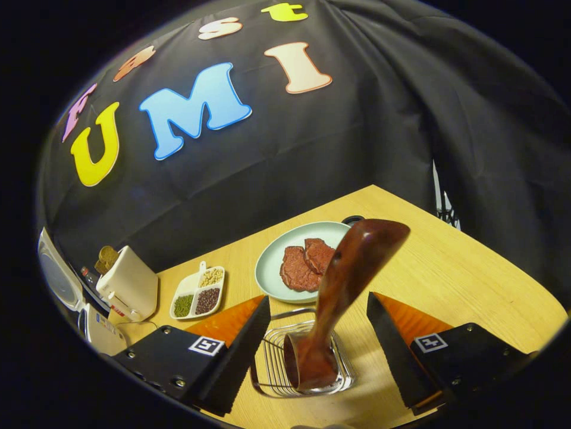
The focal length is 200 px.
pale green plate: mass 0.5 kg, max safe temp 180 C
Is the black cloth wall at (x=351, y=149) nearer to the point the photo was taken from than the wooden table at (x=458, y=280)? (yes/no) no
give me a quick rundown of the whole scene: A wrist-style fisheye view looks over a light wood table, with a brown ladle-like utensil in a wire basket between two open gripper jaws. Behind it are a pale green plate with reddish-brown meat-like pieces and a white divided dish of small grains or beans, with white appliance-like items at the left. A black cloth backdrop carries colorful letters, including a large UMI.
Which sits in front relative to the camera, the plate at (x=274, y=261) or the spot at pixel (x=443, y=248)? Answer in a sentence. Of the plate at (x=274, y=261) and the spot at pixel (x=443, y=248), the camera is closer to the spot at pixel (x=443, y=248).
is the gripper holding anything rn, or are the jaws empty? Looks empty; jaws are open around the brown ladle-like utensil
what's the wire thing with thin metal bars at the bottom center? a metal wire basket or rack
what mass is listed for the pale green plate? 0.5 kg
